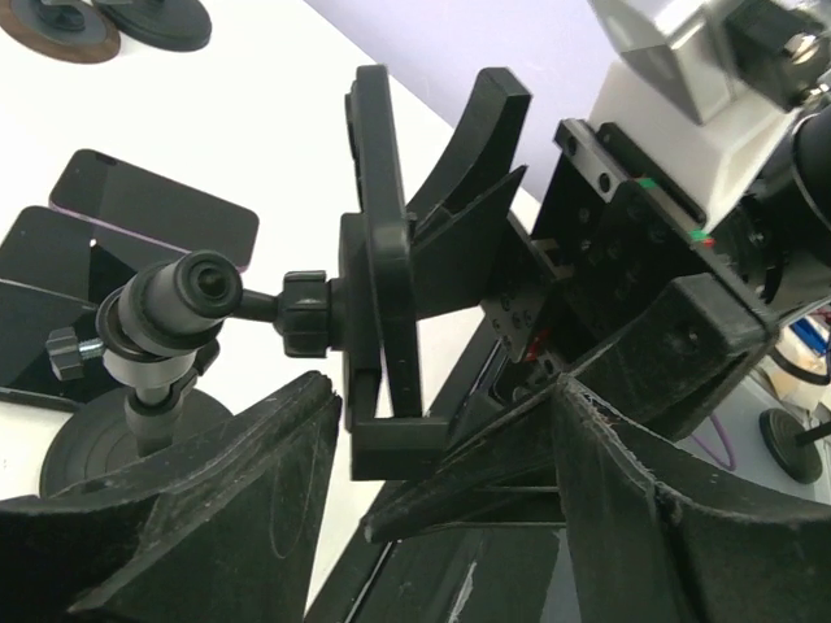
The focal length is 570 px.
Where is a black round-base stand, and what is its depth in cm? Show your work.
Location: (797, 460)
Endpoints: (767, 411), (814, 481)
Size in pixels = √((814 - 767)² + (481 - 411)²) = 84 px
Actual size ≈ 11.5 cm
Distance = focal length × actual size / size in pixels = 570 × 11.5 / 84 = 78.0 cm
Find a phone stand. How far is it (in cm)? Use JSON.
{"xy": [60, 29], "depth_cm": 49.7}
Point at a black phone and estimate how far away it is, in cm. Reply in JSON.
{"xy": [109, 191], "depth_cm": 43.9}
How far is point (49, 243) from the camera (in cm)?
39.0
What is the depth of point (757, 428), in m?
0.802
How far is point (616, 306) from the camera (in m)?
0.168
